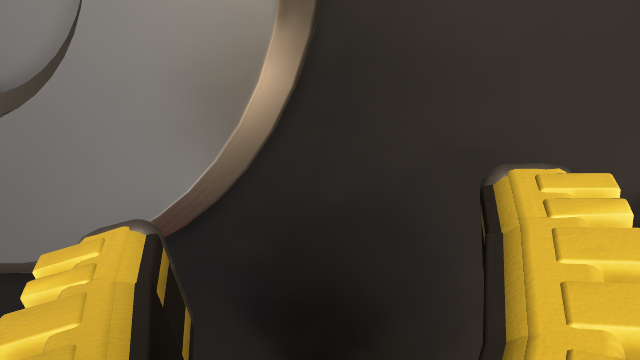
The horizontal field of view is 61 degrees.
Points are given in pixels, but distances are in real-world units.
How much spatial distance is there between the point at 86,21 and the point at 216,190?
0.199 ft

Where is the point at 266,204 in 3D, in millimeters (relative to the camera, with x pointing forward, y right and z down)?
(185, -18, 8)

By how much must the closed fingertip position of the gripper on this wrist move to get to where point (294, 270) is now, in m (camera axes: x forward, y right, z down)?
(0.081, -0.011, 0.012)

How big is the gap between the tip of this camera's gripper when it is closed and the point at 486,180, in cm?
3.9

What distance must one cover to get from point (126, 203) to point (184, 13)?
0.211 ft

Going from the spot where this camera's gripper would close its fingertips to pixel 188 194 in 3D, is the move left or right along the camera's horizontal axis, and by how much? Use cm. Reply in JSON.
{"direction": "left", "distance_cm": 4.2}

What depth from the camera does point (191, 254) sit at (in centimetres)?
19.8

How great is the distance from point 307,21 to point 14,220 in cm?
11.7

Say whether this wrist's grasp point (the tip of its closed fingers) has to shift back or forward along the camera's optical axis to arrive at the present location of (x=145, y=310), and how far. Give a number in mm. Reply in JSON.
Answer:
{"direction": "back", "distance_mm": 23}

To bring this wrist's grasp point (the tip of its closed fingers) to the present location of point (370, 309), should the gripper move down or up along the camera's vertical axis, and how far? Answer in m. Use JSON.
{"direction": "down", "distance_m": 0.028}

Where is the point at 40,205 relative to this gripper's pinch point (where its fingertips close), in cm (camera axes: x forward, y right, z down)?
(5.8, -9.1, -1.2)

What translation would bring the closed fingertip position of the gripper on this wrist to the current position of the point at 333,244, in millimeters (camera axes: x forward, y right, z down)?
(74, 3, 2)

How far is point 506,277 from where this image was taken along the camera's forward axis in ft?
0.278

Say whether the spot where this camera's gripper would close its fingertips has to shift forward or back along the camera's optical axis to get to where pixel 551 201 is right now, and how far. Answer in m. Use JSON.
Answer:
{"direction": "back", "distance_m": 0.021}

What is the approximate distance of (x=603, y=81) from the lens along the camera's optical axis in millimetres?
156

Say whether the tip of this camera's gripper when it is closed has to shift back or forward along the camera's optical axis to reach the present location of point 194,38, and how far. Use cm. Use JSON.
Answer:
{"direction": "forward", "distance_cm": 2.8}

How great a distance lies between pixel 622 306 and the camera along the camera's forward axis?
7.2cm

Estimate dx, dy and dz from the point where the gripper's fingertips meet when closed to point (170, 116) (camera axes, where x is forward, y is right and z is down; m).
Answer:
(0.039, -0.044, -0.039)

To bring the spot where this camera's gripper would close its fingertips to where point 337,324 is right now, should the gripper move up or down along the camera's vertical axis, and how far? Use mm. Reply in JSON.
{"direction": "down", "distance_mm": 35}

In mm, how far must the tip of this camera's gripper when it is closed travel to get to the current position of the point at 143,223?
41
